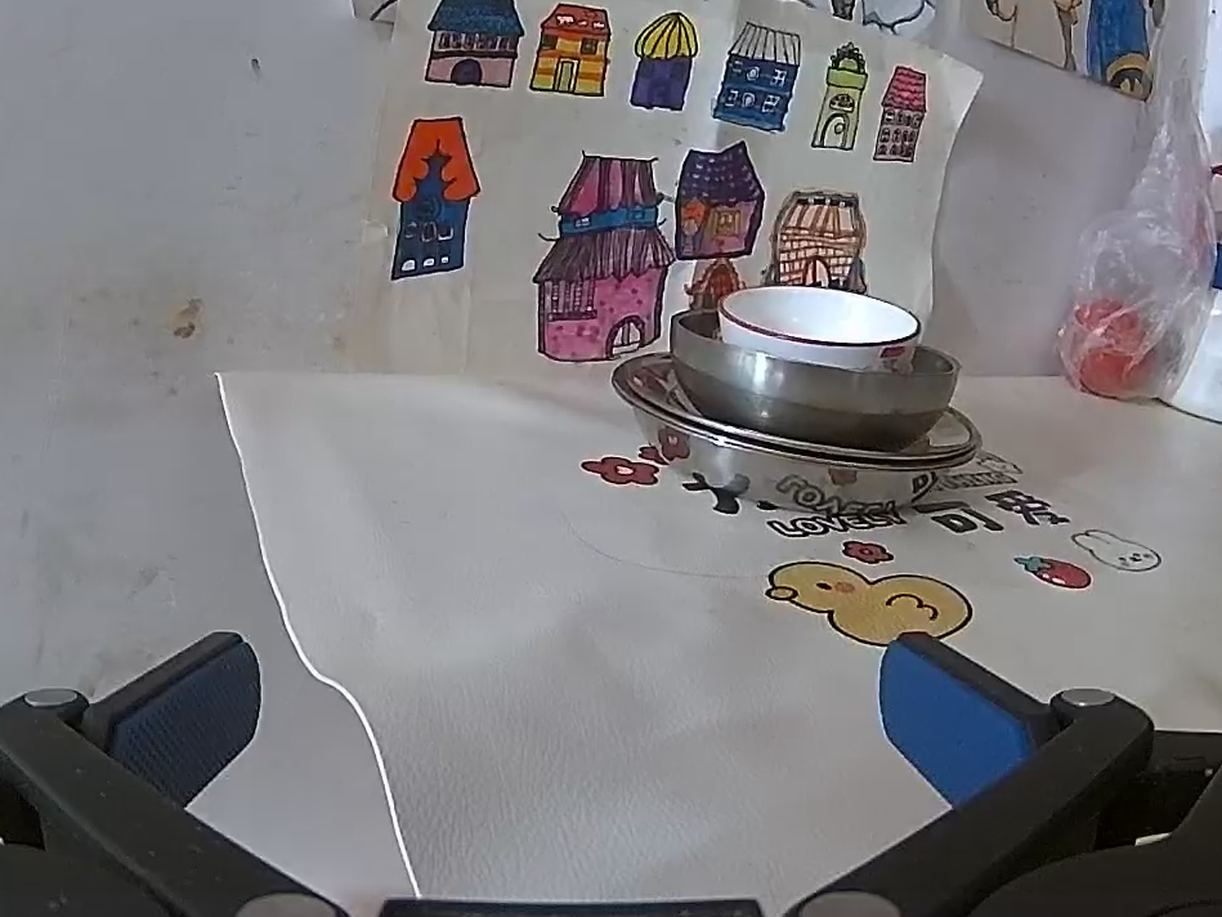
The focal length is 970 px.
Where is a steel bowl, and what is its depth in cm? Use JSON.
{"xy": [755, 390], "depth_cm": 36.4}
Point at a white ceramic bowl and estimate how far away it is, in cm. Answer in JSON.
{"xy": [833, 344], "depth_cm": 36.3}
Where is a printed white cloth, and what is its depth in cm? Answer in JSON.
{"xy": [612, 676], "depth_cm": 23.9}
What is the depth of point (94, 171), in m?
0.390
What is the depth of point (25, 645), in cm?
43.6
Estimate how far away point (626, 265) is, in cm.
51.6
